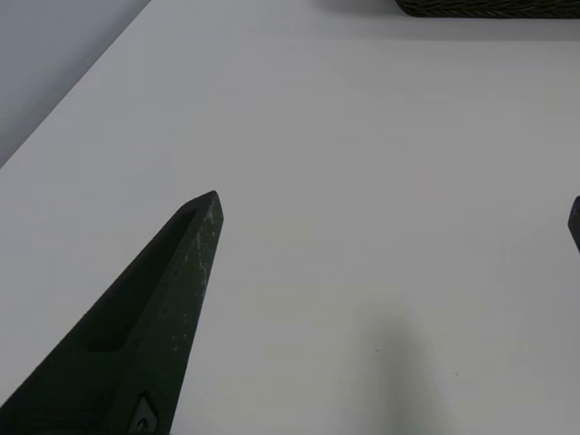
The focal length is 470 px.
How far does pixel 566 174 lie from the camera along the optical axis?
0.828 ft

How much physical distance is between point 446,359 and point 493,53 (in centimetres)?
28.3

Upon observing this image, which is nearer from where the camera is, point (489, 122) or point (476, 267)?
point (476, 267)

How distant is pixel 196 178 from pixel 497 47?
0.886ft

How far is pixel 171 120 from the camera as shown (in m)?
0.332

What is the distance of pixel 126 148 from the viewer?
0.313 m

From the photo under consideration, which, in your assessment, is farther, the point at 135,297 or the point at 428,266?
the point at 428,266

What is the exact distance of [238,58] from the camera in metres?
0.391

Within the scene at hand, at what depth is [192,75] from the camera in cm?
37.6

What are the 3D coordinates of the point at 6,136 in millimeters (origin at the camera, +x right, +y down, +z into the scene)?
(-180, -52, 329)

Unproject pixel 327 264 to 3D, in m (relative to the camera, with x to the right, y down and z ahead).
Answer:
(0.019, 0.023, 0.225)

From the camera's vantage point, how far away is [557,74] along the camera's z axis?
13.10 inches

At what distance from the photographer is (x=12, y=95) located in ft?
1.098

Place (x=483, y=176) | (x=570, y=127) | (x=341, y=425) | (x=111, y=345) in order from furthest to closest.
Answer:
(x=570, y=127) > (x=483, y=176) > (x=341, y=425) > (x=111, y=345)

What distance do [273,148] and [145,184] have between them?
77 mm

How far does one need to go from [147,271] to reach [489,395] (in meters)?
0.139

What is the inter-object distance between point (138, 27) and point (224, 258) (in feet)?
1.008

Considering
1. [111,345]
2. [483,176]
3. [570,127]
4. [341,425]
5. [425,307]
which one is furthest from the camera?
[570,127]

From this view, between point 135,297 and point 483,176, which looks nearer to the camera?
point 135,297

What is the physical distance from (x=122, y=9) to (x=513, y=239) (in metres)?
0.414

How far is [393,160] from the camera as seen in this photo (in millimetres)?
277

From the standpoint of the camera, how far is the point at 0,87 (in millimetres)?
324

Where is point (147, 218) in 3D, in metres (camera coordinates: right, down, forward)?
(-0.074, 0.001, 0.263)
